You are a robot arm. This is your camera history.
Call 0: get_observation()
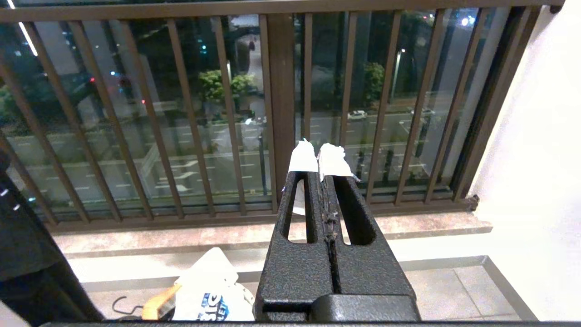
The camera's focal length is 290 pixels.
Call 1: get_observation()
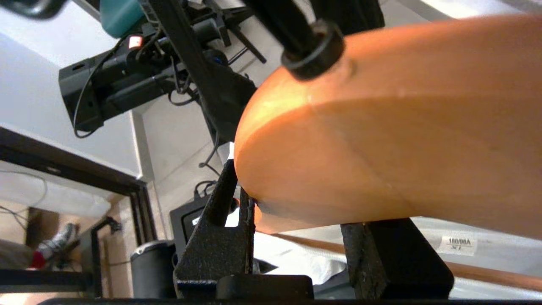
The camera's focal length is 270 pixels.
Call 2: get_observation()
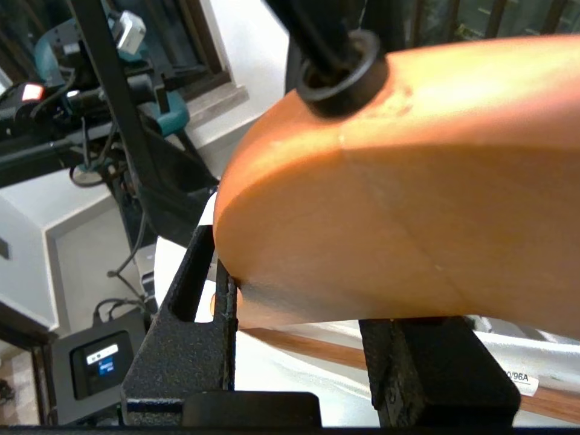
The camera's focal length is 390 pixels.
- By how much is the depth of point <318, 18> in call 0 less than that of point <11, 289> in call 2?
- 496 mm
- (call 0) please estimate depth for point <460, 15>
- 849 mm
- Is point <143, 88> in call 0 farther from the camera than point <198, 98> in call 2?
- No
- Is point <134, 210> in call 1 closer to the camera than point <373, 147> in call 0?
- No
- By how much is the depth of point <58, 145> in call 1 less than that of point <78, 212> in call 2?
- 646 mm
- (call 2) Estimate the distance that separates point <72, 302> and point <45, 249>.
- 283 mm
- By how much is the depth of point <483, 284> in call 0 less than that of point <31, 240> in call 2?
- 350 mm
